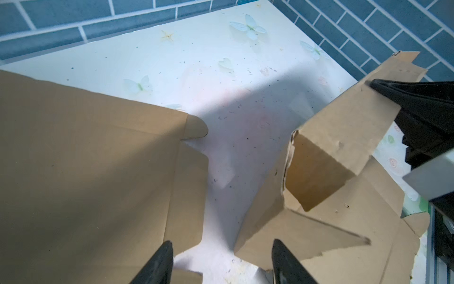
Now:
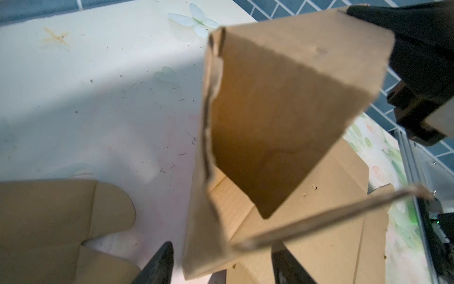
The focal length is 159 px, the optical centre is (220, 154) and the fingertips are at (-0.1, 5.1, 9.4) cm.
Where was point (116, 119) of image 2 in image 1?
[196, 85]
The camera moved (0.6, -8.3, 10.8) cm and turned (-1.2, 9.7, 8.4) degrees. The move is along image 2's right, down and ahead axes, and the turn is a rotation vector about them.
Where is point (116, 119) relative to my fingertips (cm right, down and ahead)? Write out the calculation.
Match in image 1: (196, 85)
Lens distortion: small
Corrected for the turn = (196, 85) rotated by (1.2, -9.7, -8.4) degrees = (156, 84)
Shift in x = 156 - 116 = 40 px
Pixels from centre = 156 - 220 = -64 px
Depth = (focal length * move right - pixels from centre * move ahead) / shift = (159 * 0.6 - (-64) * 10.8) / 40 = (95.4 - (-691.2)) / 40 = 786.6 / 40 = 19.7 cm
Right of the camera ~ -13.0 cm
Down from the camera ~ -4.1 cm
Offset = (right, down, depth) - fingertips = (-13.0, -4.1, 19.7) - (-0.1, 5.1, 9.4) = (-12.9, -9.2, 10.3) cm
Between the fingers? no
